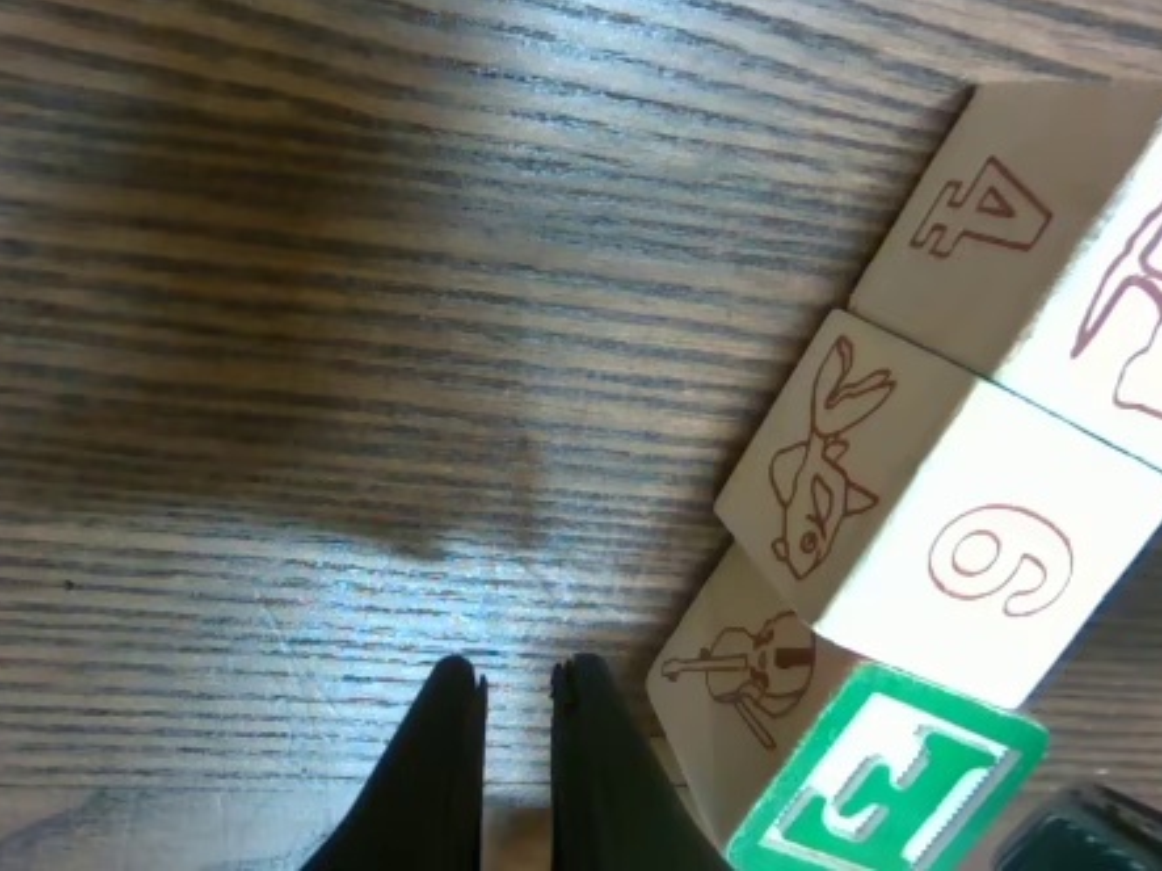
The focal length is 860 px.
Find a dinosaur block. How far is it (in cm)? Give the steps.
Pixel: (937, 518)
Edge pixels: (864, 654), (1003, 392)
Apparent span = √((1003 − 864)² + (654 − 392)²) = 297 px
Real span ≈ 3.0 cm
Depth = focal length × real span ÷ apparent span = 860 × 3.0 ÷ 297 = 8.7 cm
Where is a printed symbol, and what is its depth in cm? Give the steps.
Pixel: (822, 499)
Edge pixels: (784, 562), (880, 370)
Apparent span = √((880 − 784)² + (562 − 370)²) = 215 px
Real span ≈ 2.4 cm
Depth = focal length × real span ÷ apparent span = 860 × 2.4 ÷ 215 = 9.6 cm
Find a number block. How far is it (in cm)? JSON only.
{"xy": [1108, 266], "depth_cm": 7.7}
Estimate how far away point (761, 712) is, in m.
0.098
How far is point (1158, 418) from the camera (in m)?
0.083
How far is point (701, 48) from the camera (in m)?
0.094
